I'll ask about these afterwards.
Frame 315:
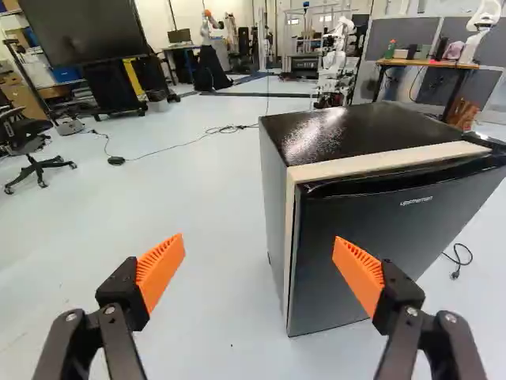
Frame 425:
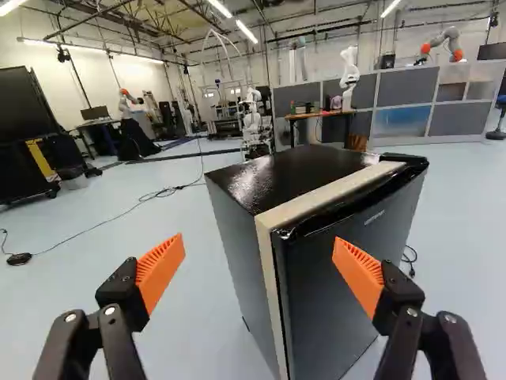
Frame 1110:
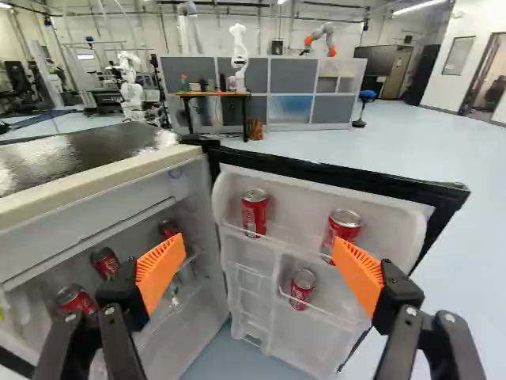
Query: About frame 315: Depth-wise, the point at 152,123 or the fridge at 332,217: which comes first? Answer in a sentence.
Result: For the point at 152,123 versus the fridge at 332,217, closer to the camera is the fridge at 332,217.
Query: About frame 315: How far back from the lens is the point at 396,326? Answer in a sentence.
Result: The distance between the lens and the point at 396,326 is 9.5 cm.
